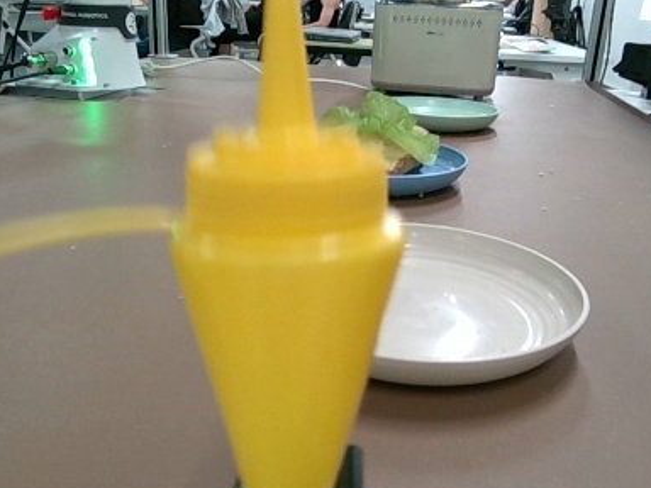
camera to the spot at (204,183) distance pls
Round it. Answer in a sentence.
It's 11 centimeters away.
How far is the spot at (250,253) from me, looking through this camera? Round it. Answer in a sentence.
I'd say 11 centimeters.
what is distance of the spot at (256,263) to the camera
Round it. Tell me briefly.
11 centimeters or so.
